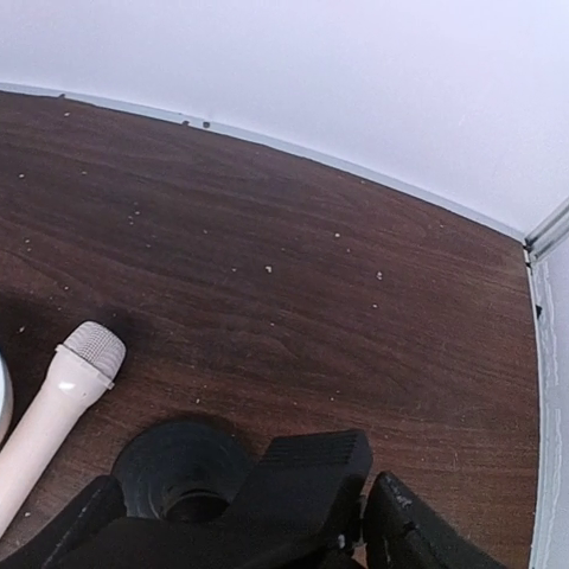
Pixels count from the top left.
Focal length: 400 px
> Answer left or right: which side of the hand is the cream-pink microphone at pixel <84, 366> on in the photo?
left
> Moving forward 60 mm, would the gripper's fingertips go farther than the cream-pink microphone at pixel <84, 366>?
No.
